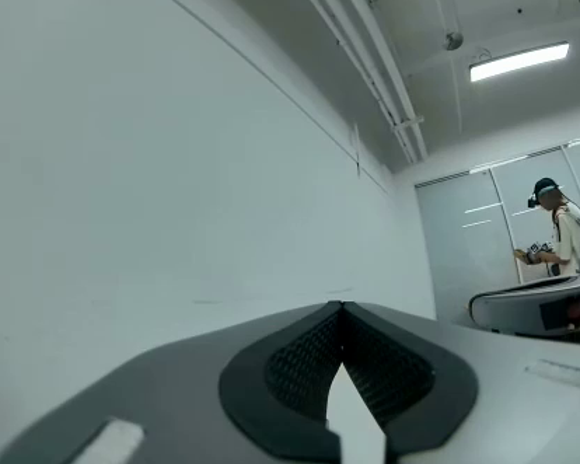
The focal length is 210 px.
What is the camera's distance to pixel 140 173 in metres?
0.527

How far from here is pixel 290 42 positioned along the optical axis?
1.210 meters

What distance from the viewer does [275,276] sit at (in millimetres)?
839

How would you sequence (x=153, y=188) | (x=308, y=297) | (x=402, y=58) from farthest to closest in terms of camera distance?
(x=402, y=58)
(x=308, y=297)
(x=153, y=188)

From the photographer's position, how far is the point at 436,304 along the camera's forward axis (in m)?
2.096

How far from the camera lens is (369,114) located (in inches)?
88.83

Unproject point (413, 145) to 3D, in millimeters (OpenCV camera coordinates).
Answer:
(1508, -1068, 2165)

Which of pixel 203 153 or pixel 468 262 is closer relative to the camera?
pixel 203 153

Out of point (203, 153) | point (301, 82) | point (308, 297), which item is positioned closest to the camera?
point (203, 153)

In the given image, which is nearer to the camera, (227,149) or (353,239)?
(227,149)

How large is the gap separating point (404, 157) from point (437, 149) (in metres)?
0.489

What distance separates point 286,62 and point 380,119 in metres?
2.029

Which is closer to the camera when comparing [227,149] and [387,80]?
[227,149]

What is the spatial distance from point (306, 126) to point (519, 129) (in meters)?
2.774

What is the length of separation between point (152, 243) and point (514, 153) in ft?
10.766

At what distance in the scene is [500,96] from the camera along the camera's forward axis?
61.13 inches

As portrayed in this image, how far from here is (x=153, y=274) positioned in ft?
1.736

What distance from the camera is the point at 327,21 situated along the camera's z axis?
0.940 m

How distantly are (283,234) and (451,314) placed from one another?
234.4 cm

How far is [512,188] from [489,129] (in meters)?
0.848

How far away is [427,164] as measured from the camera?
2318 millimetres

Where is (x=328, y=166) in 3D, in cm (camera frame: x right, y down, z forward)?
(24.0, -42.4, 129.6)

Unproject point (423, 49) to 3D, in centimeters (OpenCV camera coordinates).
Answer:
(137.6, -199.1, 148.8)
